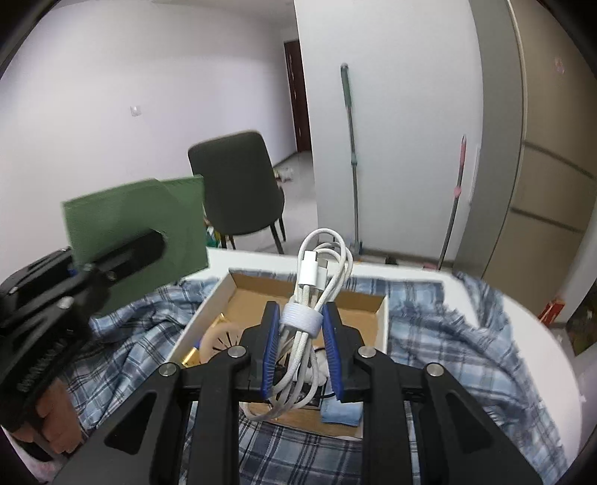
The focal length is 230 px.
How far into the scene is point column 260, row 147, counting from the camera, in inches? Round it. Point column 260, row 147 lies at roughly 36 in from the camera.
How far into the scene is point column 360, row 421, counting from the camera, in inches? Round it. Point column 360, row 421 lies at roughly 7 in from the camera.
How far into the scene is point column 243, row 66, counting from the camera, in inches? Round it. Point column 243, row 66 lies at roughly 84 in from the camera.
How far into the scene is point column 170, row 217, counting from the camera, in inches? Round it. Point column 170, row 217 lies at roughly 5 in from the camera.
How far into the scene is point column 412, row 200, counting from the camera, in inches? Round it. Point column 412, row 200 lies at roughly 46 in from the camera.
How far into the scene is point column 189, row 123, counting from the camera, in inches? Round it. Point column 189, row 123 lies at roughly 69 in from the camera.
